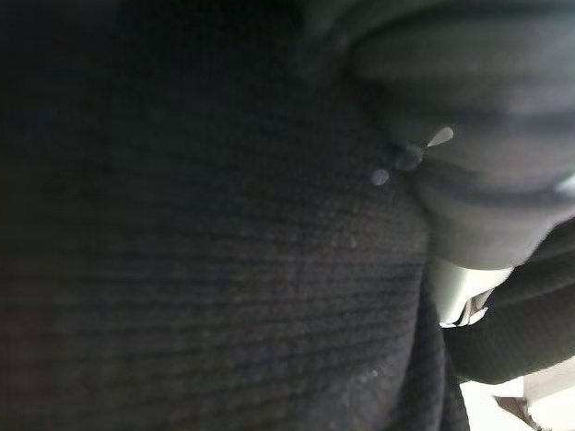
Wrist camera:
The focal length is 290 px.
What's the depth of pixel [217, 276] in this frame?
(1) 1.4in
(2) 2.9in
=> 2
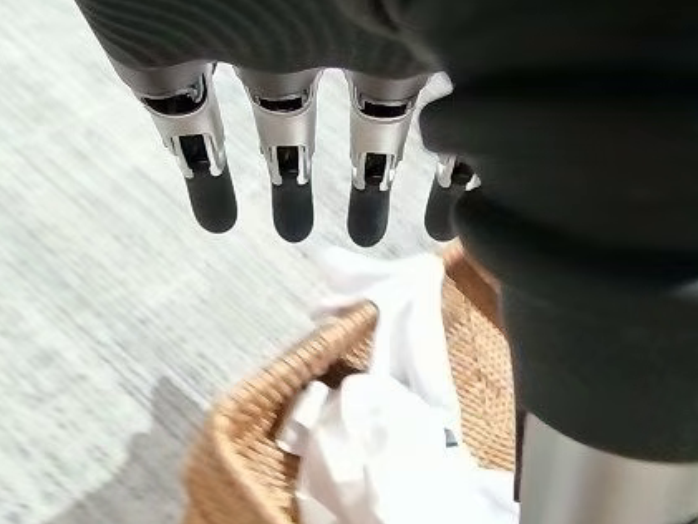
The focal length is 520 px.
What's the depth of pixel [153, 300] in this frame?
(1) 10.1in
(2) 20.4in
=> 2
